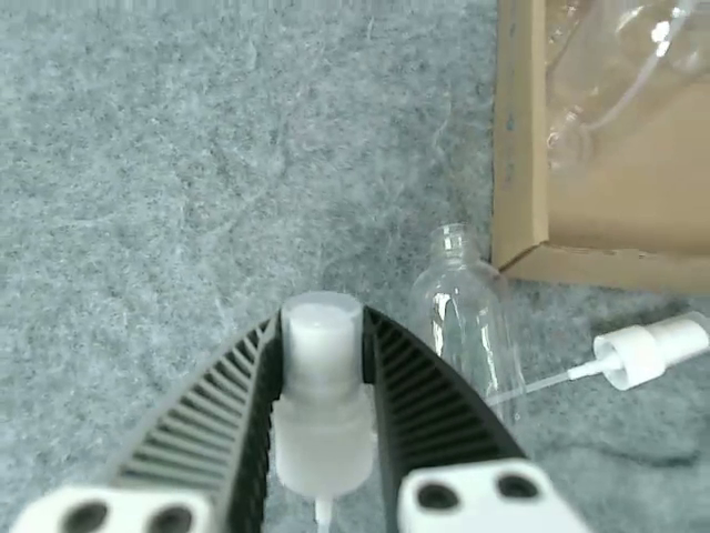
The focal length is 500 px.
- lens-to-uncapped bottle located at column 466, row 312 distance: 226 mm
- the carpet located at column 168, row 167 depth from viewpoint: 259 mm
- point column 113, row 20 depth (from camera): 285 mm
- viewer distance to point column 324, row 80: 271 mm
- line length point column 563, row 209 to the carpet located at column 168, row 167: 202 mm
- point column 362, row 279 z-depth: 241 mm
